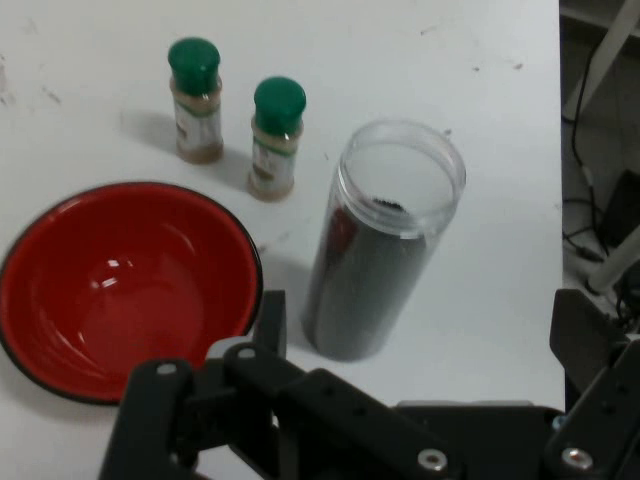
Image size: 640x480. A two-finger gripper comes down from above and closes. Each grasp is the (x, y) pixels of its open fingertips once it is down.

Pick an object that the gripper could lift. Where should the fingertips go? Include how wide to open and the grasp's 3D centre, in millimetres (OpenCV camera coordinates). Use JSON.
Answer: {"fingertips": [[235, 121], [317, 129]], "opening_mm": 59, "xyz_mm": [-32, -83, 439]}

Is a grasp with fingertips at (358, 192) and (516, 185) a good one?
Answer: No

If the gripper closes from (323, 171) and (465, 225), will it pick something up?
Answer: Yes

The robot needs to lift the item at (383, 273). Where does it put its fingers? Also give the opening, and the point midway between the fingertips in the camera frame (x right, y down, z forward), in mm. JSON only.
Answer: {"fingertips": [[316, 172], [470, 229]], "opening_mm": 85, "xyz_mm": [37, -20, 314]}

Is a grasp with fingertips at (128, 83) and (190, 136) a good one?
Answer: No

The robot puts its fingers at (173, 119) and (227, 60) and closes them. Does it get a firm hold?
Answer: Yes

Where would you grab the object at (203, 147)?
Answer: [[154, 86], [236, 85]]

